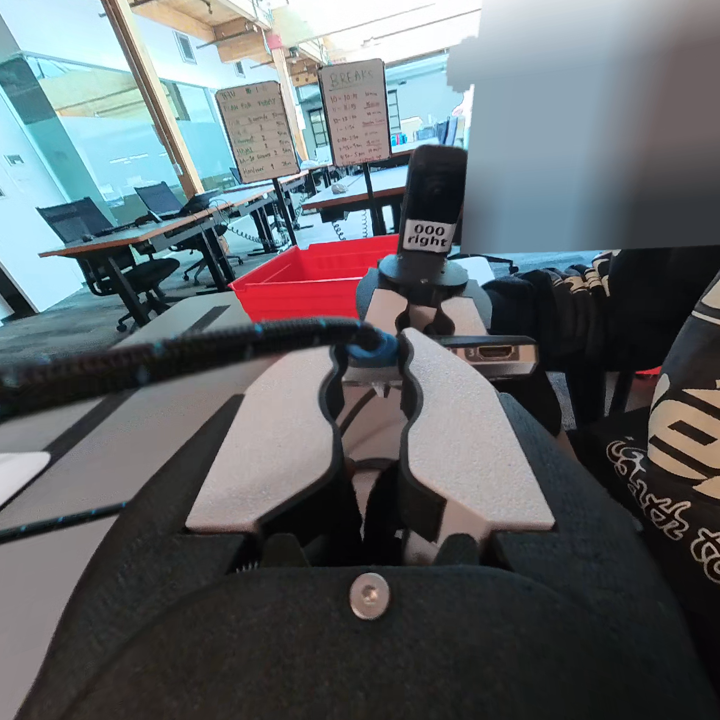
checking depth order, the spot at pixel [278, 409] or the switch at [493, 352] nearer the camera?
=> The spot at pixel [278, 409] sits closer.
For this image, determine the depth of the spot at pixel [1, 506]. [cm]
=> The depth is 37.8 centimetres.
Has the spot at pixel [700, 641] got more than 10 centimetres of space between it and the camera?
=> yes
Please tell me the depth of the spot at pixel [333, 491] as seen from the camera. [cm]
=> It's roughly 7.1 centimetres from the lens.
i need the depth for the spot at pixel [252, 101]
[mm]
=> Around 1350 millimetres.
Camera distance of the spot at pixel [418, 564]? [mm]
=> Approximately 242 millimetres.
